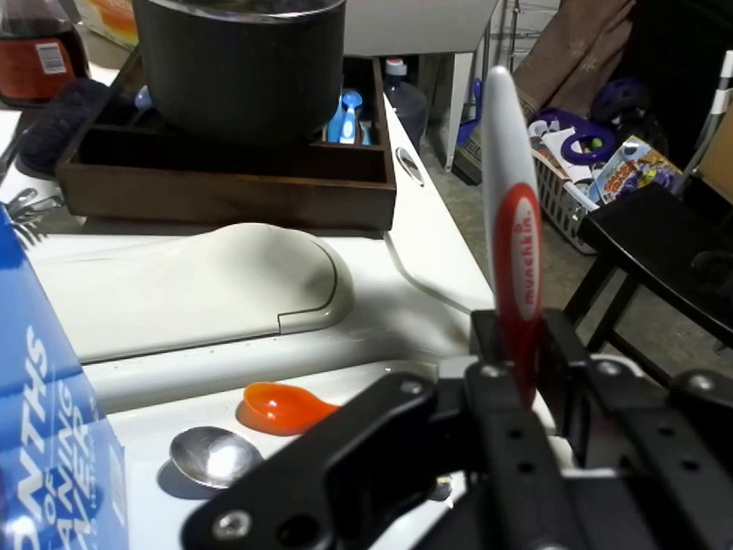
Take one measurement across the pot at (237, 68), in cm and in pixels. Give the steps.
Real span ≈ 17.8 cm
Edge pixels: (145, 73), (342, 73)
Span in the image = 342 − 145 = 197 px
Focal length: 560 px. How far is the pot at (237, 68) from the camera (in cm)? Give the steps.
Distance = focal length × real span ÷ span in the image = 560 × 17.8 ÷ 197 = 50.6 cm
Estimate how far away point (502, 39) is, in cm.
246.5
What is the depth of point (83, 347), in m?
0.407
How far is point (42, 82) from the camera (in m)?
0.633
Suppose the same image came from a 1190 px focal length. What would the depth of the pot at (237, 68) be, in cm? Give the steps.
Distance = focal length × real span ÷ span in the image = 1190 × 17.8 ÷ 197 = 107.5 cm
